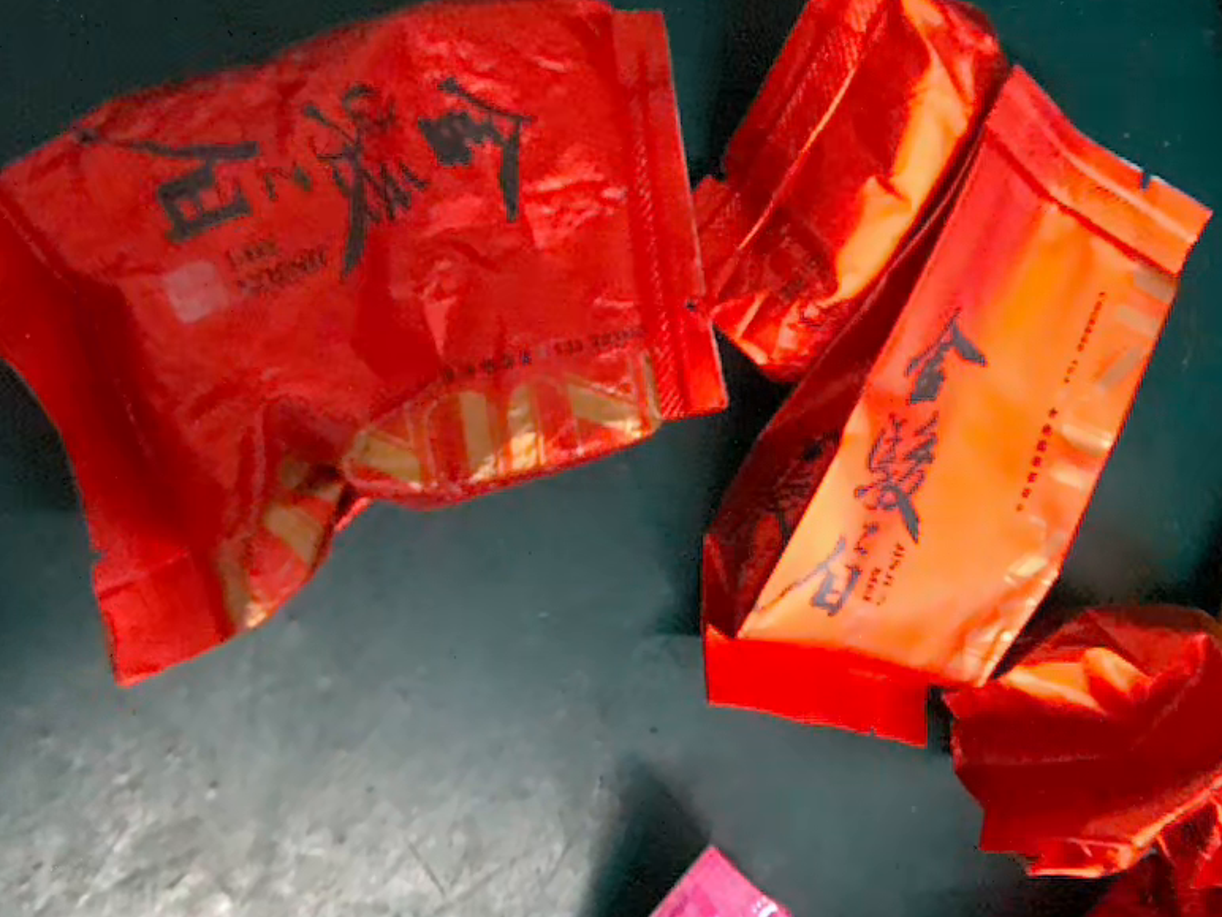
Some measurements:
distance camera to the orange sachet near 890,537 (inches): 6.5
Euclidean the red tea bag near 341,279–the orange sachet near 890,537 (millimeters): 91
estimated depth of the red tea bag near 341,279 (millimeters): 117
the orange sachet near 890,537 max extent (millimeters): 99
